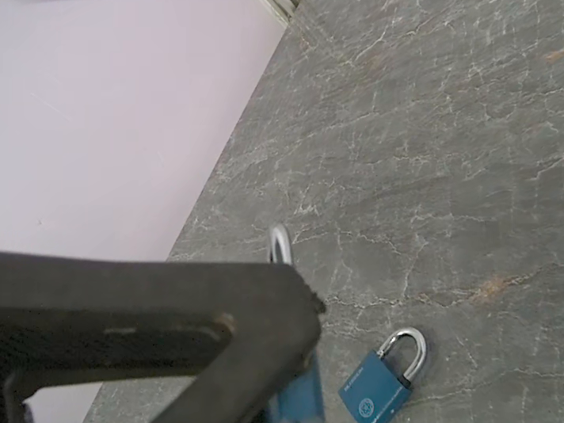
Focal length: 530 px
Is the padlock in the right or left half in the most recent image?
right
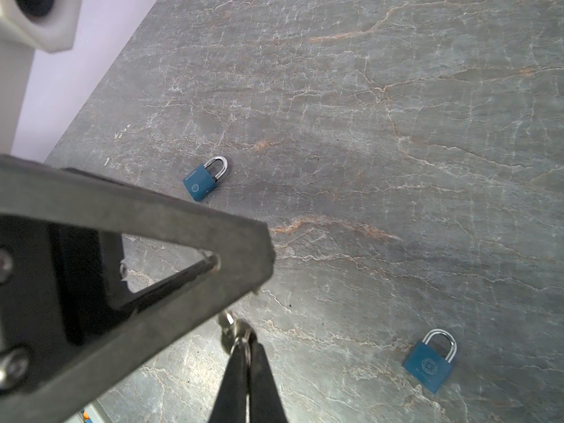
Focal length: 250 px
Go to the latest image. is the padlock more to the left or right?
right
